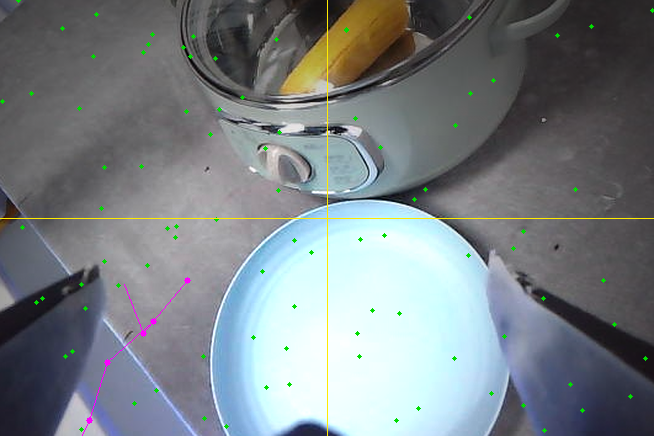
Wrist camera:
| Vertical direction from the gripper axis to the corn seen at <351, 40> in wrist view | Up |
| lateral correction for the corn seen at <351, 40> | Right 3.9 centimetres |
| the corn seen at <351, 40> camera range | 42.1 centimetres |
